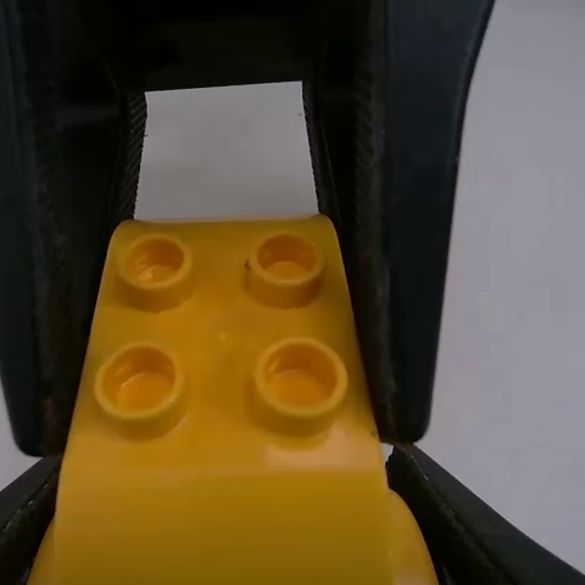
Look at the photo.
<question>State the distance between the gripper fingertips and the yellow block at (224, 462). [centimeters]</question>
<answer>5 cm</answer>
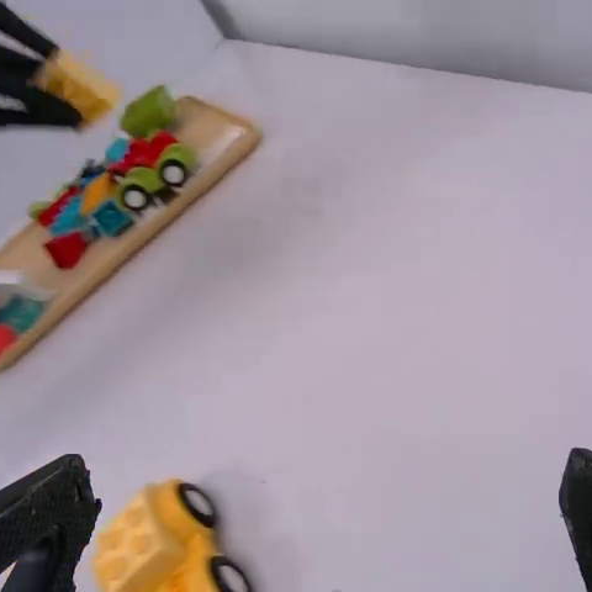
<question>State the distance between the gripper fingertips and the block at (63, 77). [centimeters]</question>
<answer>23 cm</answer>
